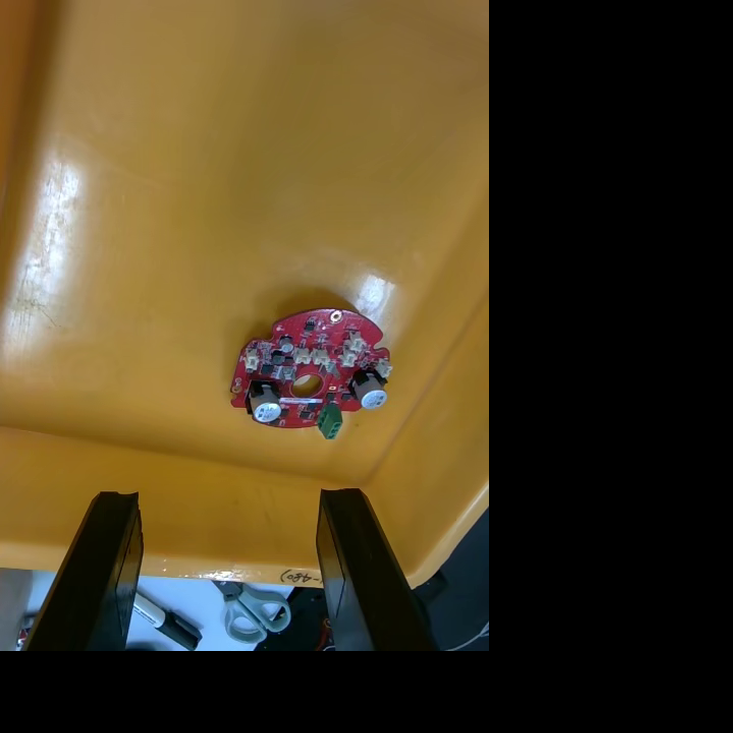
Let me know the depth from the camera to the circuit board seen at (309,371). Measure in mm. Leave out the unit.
231
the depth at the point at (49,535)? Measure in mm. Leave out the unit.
190
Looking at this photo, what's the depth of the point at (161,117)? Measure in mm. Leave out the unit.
171
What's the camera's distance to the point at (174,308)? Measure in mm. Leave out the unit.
210
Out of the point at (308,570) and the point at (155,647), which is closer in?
point at (308,570)
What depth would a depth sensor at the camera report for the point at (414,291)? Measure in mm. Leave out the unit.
232
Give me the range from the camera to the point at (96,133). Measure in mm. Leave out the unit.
169
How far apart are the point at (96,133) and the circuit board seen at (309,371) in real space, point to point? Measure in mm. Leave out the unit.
162
